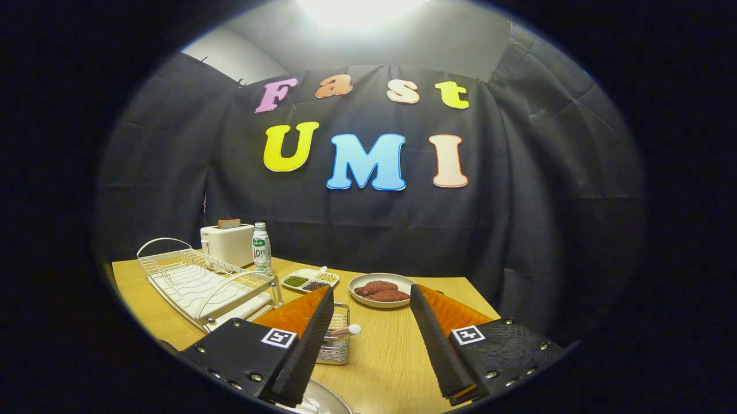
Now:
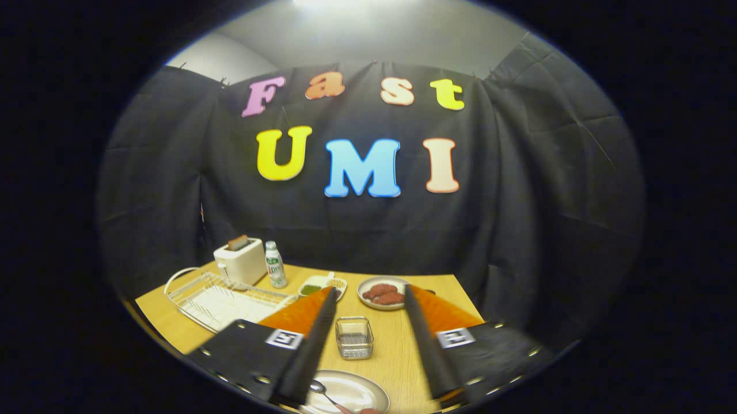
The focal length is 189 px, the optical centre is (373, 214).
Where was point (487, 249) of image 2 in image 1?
[502, 250]
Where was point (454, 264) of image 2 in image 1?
[465, 267]
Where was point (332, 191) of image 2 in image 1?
[334, 183]
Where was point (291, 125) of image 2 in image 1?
[300, 120]
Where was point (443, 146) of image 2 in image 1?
[449, 141]
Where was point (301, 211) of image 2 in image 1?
[301, 204]
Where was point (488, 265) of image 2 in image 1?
[504, 269]
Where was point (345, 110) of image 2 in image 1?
[352, 107]
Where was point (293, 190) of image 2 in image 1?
[296, 182]
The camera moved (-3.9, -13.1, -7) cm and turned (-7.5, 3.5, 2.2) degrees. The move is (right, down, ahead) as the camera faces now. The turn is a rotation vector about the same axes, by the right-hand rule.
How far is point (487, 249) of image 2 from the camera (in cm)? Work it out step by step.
In image 1: (502, 250)
Lens distortion: too large to triangulate
Depth ≈ 83.0 cm
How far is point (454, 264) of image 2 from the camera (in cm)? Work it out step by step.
In image 1: (465, 267)
Lens distortion: too large to triangulate
Depth ≈ 88.7 cm
